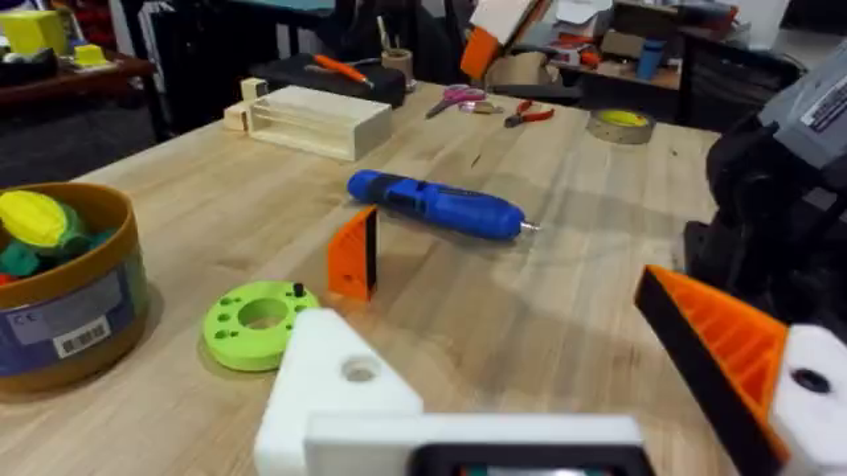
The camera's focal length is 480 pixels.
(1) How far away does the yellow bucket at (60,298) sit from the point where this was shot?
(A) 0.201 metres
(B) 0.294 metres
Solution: B
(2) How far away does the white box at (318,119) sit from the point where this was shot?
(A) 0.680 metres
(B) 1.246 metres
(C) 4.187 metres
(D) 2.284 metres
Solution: A
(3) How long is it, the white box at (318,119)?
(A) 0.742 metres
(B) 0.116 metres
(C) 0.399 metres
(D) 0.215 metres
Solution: D
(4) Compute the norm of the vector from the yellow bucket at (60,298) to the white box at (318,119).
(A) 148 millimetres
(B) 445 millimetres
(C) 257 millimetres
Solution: B
